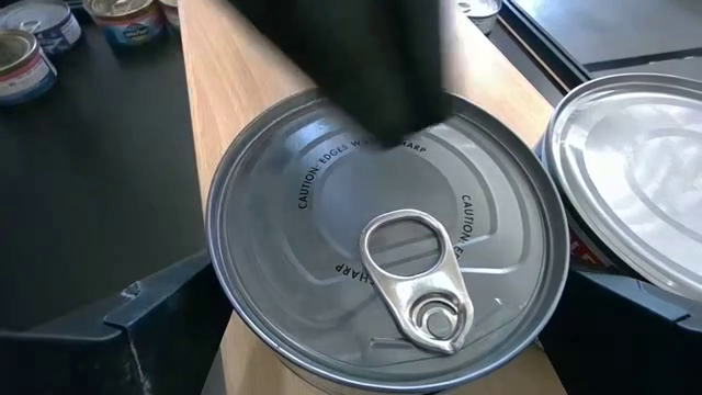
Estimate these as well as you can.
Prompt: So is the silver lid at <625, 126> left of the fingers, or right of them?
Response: Right, I think.

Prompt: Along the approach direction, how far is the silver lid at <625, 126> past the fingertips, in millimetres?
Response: Approx. 10 mm.

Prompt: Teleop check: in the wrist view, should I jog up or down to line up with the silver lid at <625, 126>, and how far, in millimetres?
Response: I'd say 39 mm up.

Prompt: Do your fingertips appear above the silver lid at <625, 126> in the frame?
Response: No.

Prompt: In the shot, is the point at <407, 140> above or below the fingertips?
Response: The point at <407, 140> appears above the fingertips in the shot.

